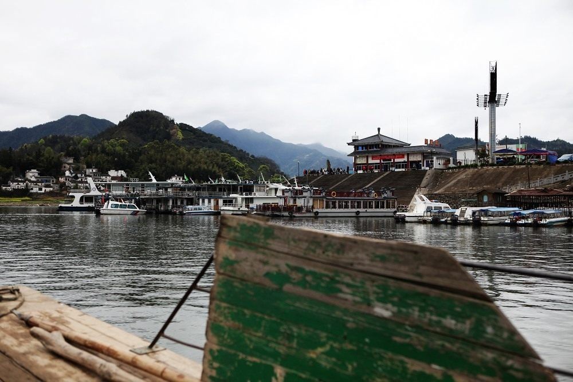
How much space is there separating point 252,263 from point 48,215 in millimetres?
57395

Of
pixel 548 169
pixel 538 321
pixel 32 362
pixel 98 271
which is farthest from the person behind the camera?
pixel 548 169

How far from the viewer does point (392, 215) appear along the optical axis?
5703 cm

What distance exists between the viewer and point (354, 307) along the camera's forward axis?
2.31m

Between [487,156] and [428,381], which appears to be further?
[487,156]

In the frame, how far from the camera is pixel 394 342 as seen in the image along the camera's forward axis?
2.21 m

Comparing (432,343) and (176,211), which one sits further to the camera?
(176,211)

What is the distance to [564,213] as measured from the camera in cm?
4047

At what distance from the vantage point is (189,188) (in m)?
66.4

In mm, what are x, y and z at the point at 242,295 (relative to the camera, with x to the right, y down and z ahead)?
(-243, 581, 2703)

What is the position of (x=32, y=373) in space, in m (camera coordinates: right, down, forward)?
(-1.98, 1.43, 3.82)

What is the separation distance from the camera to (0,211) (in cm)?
6353

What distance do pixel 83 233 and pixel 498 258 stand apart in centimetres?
2439

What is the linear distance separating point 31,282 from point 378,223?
112 ft

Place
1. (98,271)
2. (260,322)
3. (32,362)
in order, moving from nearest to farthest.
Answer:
(260,322)
(32,362)
(98,271)

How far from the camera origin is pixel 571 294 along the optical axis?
13.3 meters

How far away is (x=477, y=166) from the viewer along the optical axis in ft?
219

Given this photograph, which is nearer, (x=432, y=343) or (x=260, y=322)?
(x=432, y=343)

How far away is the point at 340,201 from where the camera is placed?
58781 mm

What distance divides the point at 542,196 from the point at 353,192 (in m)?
21.7

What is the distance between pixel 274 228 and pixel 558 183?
57972mm

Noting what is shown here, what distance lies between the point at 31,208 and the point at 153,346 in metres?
81.5

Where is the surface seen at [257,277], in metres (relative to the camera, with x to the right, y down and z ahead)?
(-0.16, 0.47, 2.64)
